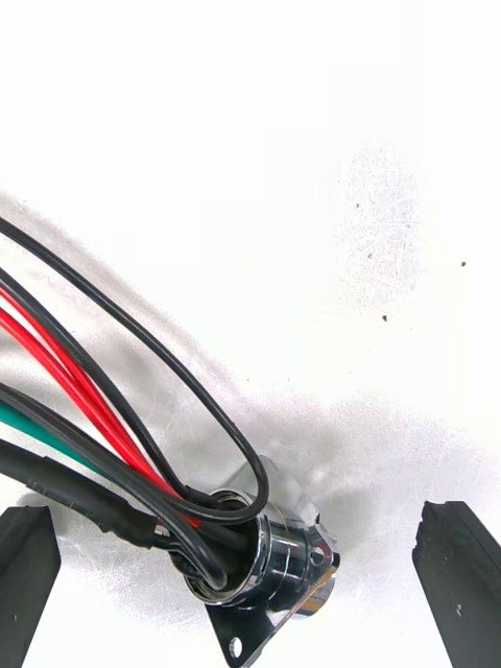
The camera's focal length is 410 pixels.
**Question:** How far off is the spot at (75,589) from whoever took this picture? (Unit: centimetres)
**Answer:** 10.8 cm

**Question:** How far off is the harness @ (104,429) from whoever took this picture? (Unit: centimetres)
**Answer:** 8.1 cm

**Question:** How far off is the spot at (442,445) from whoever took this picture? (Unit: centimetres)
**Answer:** 11.3 cm

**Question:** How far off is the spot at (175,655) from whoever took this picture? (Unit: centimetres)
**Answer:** 12.2 cm

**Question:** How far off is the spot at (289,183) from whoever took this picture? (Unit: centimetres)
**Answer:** 8.4 cm

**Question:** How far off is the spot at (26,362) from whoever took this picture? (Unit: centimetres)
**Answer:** 8.7 cm

